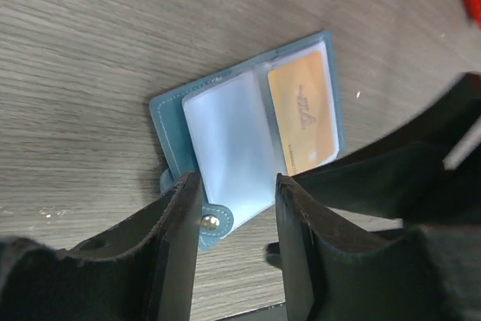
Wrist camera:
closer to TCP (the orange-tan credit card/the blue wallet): The blue wallet.
